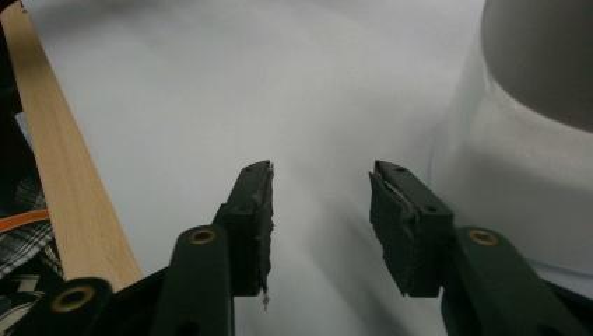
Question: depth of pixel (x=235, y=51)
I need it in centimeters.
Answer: ~20.4 centimeters

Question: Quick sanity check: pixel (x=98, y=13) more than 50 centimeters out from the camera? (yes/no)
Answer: no

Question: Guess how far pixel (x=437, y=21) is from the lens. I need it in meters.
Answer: ~0.188 meters

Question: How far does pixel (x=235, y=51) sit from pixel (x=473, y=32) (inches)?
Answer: ~5.8 inches

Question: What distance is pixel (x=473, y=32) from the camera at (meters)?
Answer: ~0.178 meters

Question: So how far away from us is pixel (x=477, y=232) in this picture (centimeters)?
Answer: ~7.0 centimeters

